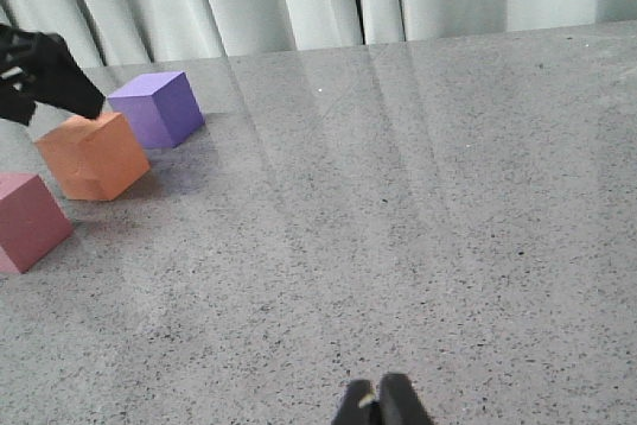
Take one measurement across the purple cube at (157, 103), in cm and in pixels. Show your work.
Physical size ≈ 8.7 cm
Opposite edges: (139, 76), (182, 140)
Size in the image = √((182 - 139)² + (140 - 76)²) = 77 px
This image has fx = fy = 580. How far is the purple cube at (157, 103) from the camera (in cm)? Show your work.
Distance from the camera = focal length · physical size / size in the image = 580 · 8.7 / 77 = 65.5 cm
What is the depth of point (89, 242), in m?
0.504
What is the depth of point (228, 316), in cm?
37.8
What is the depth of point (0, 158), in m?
0.764
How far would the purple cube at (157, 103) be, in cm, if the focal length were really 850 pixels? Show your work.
Distance from the camera = focal length · physical size / size in the image = 850 · 8.7 / 77 = 96.0 cm
